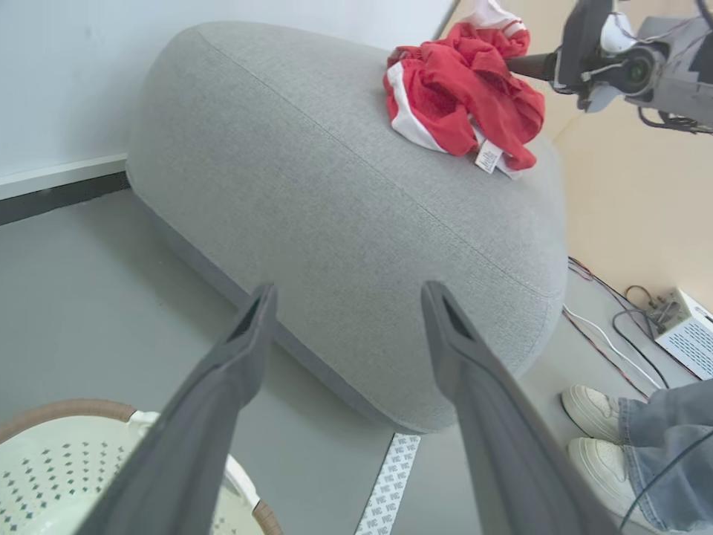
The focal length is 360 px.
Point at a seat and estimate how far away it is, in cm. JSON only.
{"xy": [331, 186], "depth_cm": 36.4}
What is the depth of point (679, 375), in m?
1.134
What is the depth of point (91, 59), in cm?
42.9
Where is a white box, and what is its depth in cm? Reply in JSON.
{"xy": [701, 341], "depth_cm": 114.1}
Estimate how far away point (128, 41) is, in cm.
45.2
